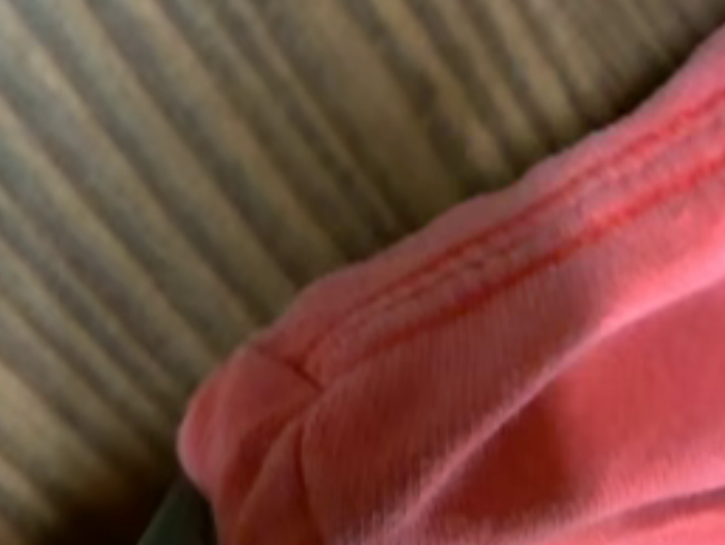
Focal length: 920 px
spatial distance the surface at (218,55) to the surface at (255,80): 0.006 m.
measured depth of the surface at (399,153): 0.122 m.
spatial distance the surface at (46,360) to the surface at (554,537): 0.074 m.
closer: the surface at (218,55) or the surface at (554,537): The surface at (218,55).
